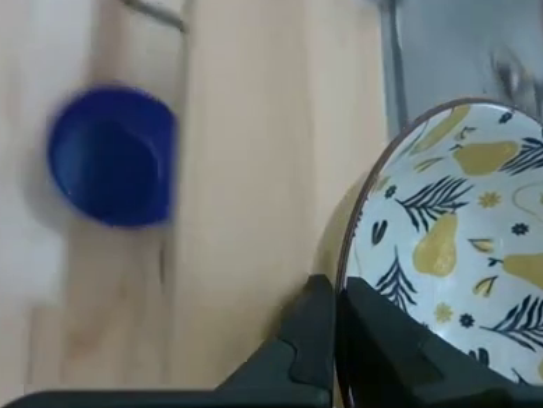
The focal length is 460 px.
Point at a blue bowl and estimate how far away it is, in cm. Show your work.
Position in the image: (110, 147)
Edges: (105, 223), (114, 86)
Span in the image = sqrt((114 - 105)**2 + (223 - 86)**2) = 137 px
Physical span ~ 10.9 cm
Distance = focal length * physical span / span in the image = 460 * 10.9 / 137 = 36.6 cm
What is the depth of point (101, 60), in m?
0.404
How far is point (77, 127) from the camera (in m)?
0.362
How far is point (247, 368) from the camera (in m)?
0.065
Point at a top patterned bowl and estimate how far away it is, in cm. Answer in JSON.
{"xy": [473, 239], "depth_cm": 16.6}
